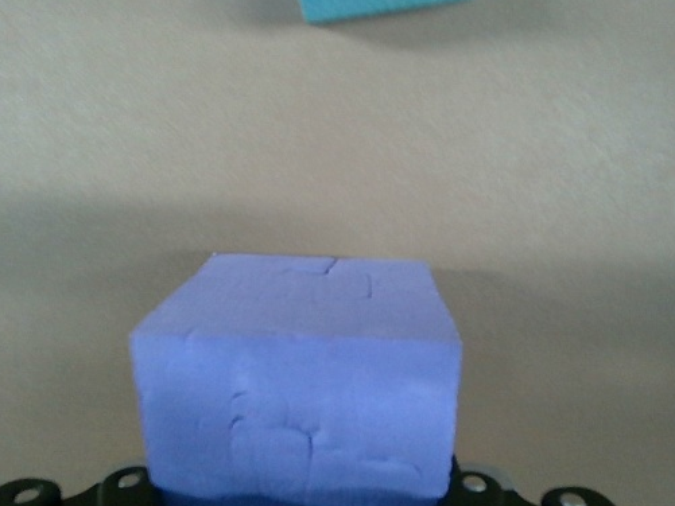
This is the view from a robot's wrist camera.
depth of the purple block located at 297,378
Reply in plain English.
Looking through the camera, the purple block located at 297,378 is about 106 millimetres away.
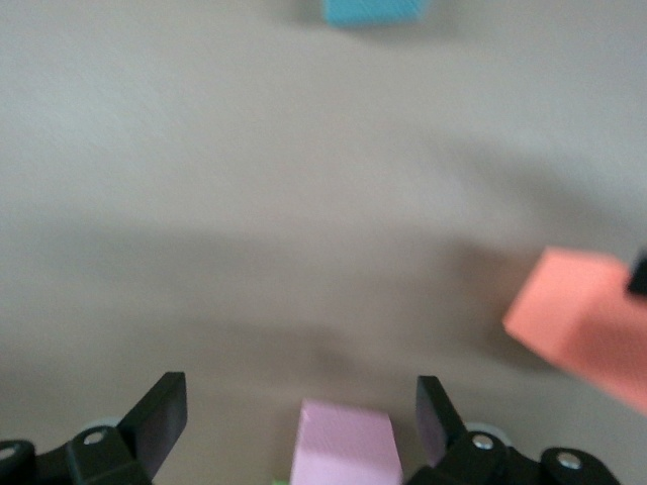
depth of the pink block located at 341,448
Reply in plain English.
Looking through the camera, the pink block located at 341,448 is about 221 millimetres away.
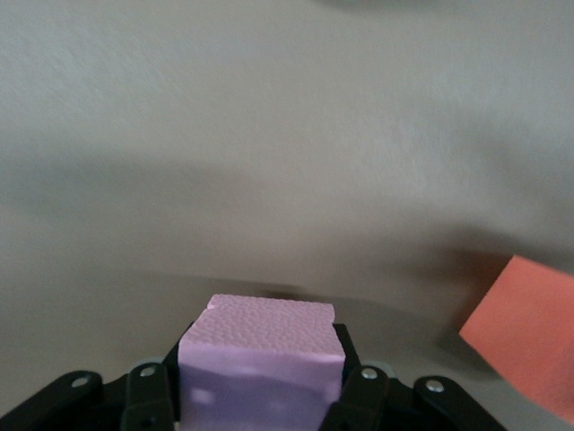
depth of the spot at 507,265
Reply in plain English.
Looking through the camera, the spot at 507,265 is about 206 millimetres away.
